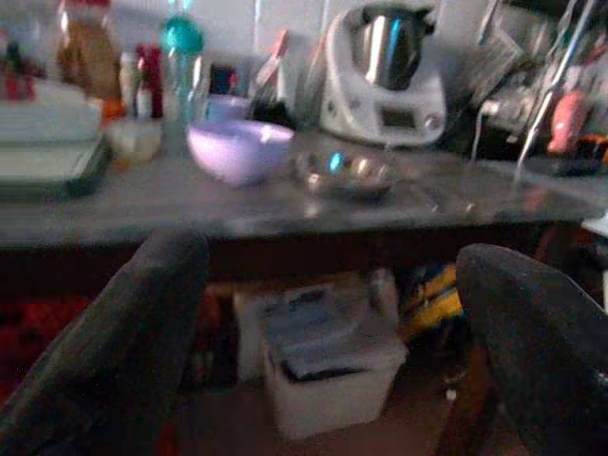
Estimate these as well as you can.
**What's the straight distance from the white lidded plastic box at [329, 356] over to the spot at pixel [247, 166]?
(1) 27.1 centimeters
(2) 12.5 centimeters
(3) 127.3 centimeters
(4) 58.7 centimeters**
(4)

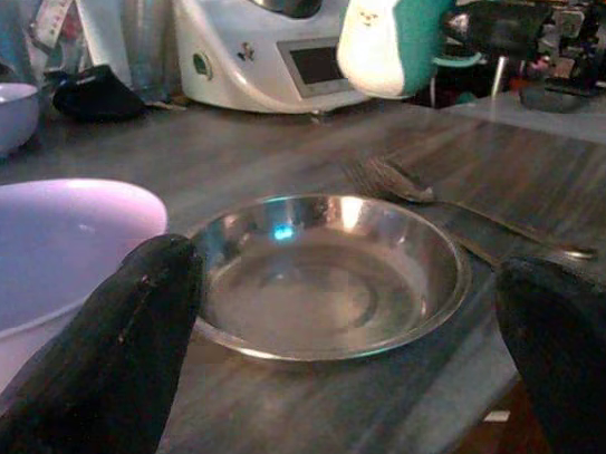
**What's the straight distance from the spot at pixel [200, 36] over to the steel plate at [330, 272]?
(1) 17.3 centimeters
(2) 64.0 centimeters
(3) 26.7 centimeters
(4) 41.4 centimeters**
(4)

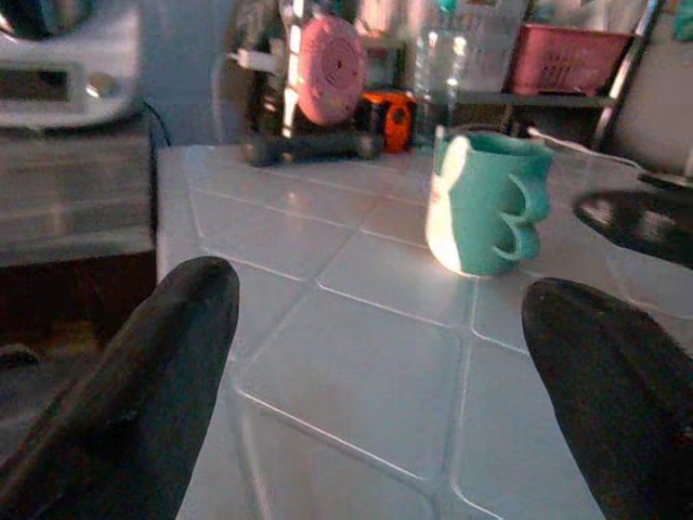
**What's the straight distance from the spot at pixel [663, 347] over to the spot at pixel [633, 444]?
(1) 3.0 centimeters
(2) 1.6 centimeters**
(2)

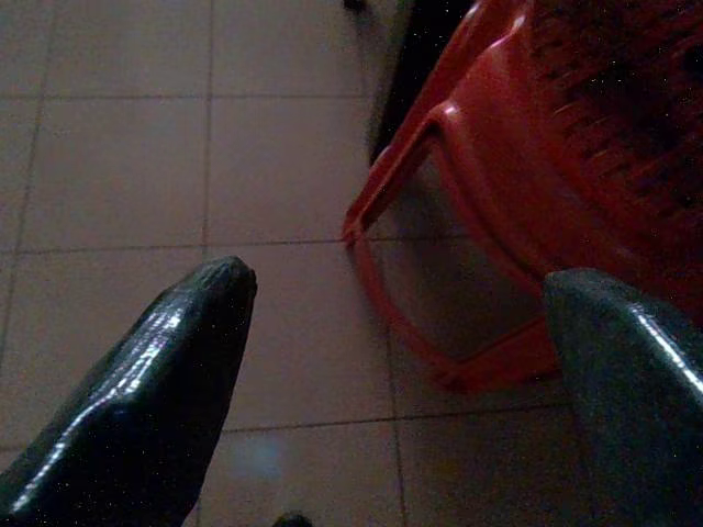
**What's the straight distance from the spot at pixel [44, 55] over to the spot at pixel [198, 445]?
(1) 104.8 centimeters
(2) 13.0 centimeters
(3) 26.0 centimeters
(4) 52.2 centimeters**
(1)

